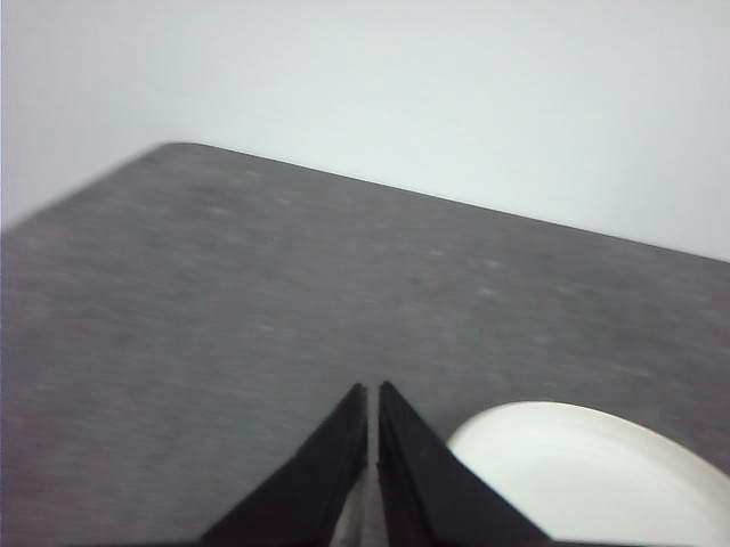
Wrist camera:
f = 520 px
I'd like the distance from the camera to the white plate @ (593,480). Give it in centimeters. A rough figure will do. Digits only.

32

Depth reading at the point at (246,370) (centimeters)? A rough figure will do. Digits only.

34

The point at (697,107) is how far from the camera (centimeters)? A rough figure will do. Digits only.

67

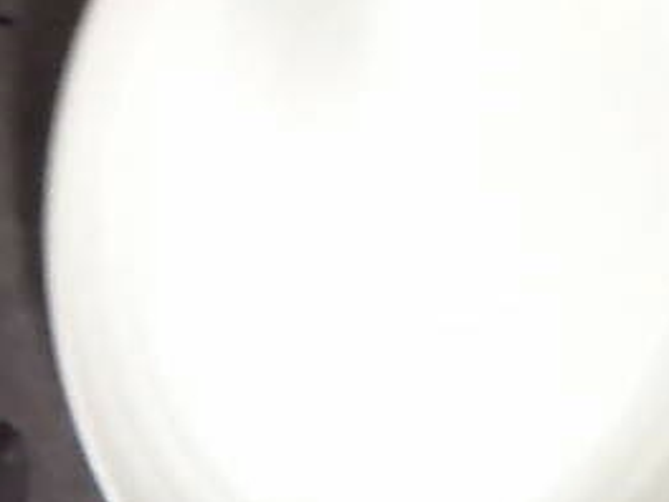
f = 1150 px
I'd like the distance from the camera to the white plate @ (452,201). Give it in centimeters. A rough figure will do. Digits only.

26

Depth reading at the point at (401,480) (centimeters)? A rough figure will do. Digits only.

26

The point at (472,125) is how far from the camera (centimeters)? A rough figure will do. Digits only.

26

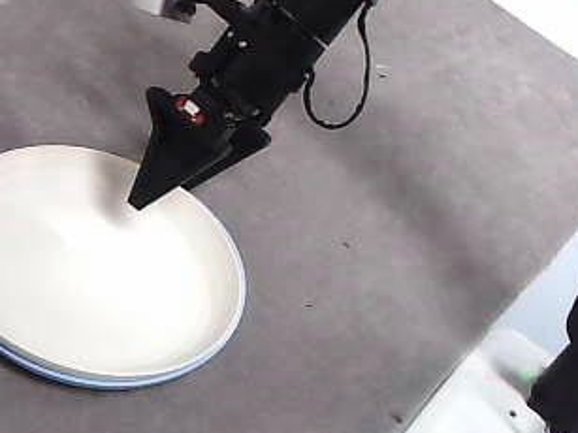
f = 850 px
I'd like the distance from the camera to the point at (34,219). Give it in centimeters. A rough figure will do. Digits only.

59

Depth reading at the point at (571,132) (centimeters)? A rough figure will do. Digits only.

94

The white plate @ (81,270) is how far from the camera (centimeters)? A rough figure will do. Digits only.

58

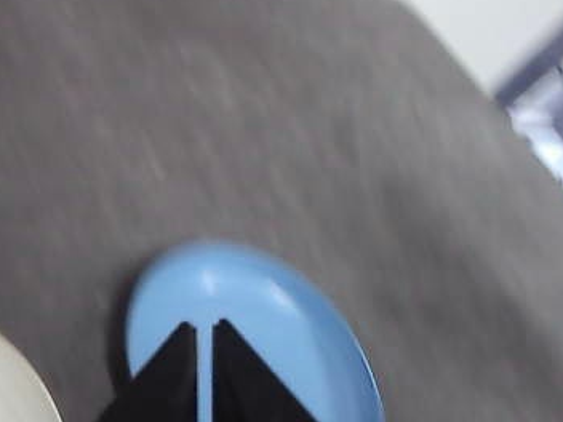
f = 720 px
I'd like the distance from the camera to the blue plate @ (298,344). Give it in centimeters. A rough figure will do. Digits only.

56

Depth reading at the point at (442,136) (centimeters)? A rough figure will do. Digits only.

96

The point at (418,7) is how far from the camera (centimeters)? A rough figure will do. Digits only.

128

